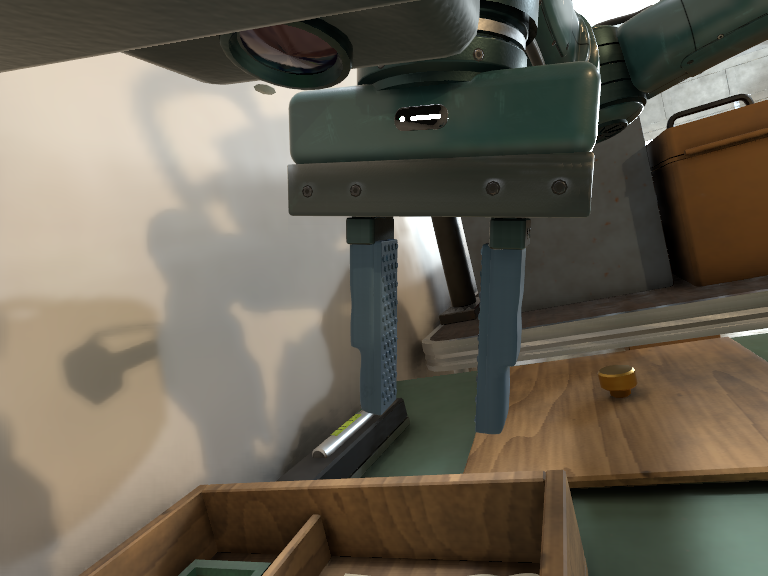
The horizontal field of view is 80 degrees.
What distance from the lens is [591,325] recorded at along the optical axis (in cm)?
62.7

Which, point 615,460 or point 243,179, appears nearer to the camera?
point 615,460

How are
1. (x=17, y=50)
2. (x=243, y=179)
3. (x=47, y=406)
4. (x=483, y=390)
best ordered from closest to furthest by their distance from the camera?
1. (x=17, y=50)
2. (x=483, y=390)
3. (x=47, y=406)
4. (x=243, y=179)

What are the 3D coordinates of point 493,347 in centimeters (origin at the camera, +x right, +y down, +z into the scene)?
(4.1, 2.3, 17.2)

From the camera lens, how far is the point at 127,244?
31.3cm

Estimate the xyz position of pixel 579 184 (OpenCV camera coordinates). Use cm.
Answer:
(6.1, -3.2, 14.2)

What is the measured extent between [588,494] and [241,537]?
8.53 inches

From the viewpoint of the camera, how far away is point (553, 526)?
0.582 feet

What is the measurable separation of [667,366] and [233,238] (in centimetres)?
41.1

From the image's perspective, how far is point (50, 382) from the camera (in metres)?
0.252

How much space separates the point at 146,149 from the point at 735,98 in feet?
2.660

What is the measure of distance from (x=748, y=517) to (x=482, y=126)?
0.782 ft

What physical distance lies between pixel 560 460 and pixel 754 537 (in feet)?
0.337

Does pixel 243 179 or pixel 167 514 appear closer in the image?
pixel 167 514

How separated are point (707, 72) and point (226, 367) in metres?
6.620

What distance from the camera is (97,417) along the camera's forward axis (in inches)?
10.67

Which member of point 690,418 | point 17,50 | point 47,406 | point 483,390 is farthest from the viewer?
point 690,418

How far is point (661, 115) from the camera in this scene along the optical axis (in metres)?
5.402

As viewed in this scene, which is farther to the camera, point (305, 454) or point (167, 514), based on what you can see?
point (305, 454)

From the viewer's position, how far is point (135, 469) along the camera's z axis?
0.938 ft

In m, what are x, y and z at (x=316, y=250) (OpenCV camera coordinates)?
(-0.081, -0.045, 0.545)

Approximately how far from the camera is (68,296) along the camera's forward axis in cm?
27.0

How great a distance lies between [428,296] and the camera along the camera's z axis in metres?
0.913
